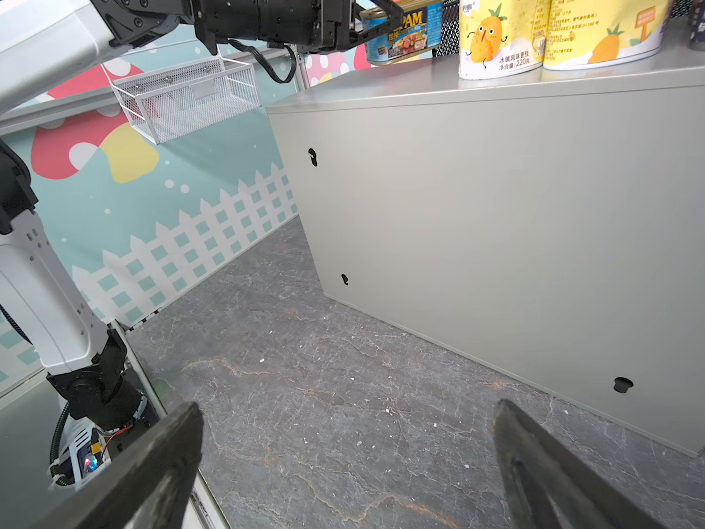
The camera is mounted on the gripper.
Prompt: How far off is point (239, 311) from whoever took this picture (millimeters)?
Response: Around 645 mm

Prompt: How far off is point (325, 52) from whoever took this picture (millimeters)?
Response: Around 315 mm

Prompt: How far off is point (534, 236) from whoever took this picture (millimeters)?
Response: Around 289 mm

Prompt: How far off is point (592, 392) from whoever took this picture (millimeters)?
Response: Around 351 mm

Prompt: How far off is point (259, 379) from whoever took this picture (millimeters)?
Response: Around 502 mm

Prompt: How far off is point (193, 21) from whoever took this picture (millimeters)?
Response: Around 268 mm

